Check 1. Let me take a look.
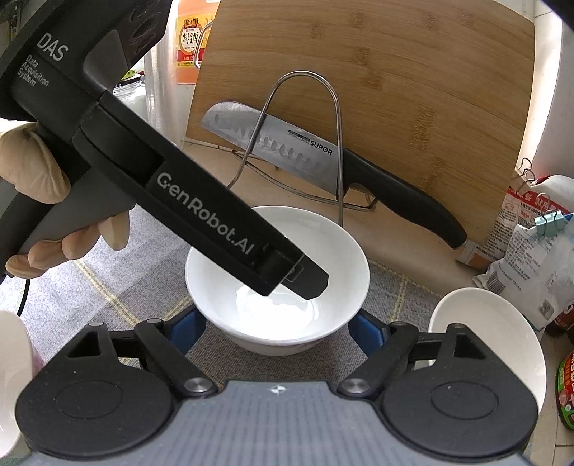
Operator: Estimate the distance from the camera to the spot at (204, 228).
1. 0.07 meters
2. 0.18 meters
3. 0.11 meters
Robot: 1
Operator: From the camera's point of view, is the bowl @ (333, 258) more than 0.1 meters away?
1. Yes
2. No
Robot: 1
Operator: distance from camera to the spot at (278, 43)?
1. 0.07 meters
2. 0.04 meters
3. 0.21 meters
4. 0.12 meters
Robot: 3
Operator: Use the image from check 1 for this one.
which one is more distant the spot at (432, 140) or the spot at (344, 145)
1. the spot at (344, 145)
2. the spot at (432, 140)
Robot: 1
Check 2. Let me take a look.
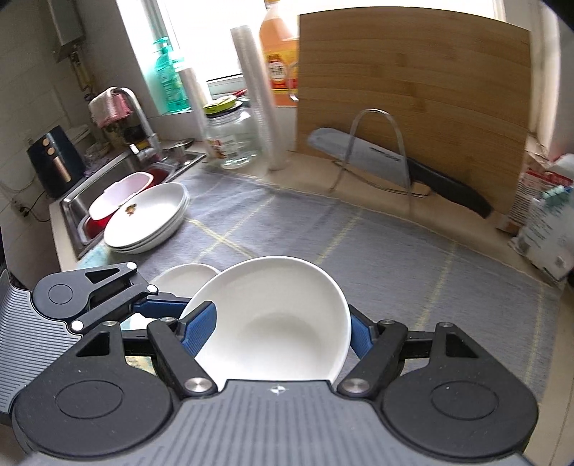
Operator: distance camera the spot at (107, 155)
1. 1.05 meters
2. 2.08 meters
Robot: 1
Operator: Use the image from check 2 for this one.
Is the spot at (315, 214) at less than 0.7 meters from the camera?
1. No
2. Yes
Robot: 2
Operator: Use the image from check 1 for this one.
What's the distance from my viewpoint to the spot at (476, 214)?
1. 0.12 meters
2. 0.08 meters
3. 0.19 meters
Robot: 3
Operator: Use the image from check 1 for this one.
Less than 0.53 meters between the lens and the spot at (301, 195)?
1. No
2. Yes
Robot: 2
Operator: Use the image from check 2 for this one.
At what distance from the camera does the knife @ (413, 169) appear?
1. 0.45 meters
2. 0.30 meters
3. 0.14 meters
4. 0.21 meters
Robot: 2
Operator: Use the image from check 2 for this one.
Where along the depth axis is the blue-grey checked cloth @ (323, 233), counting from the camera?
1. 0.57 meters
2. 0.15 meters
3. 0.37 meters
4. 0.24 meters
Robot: 3
